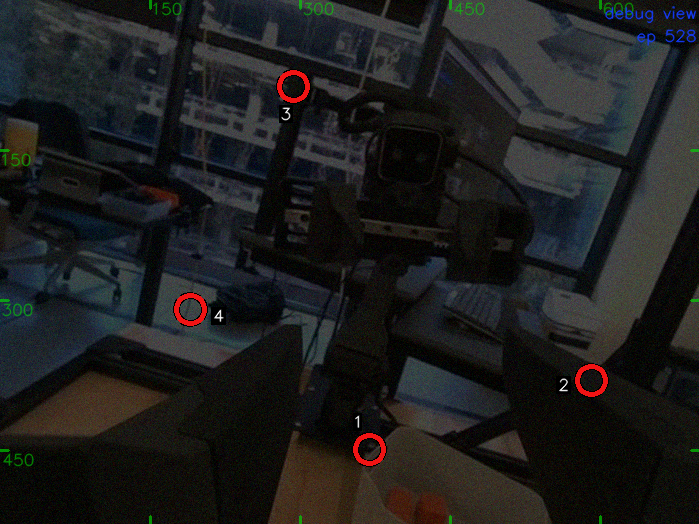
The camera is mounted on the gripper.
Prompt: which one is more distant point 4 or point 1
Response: point 4

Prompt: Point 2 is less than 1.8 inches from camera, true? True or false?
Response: false

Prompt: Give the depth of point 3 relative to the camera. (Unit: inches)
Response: approx. 42.7 inches

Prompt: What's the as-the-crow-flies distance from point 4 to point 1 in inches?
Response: approx. 97.7 inches

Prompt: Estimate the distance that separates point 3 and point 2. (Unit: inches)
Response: approx. 43.6 inches

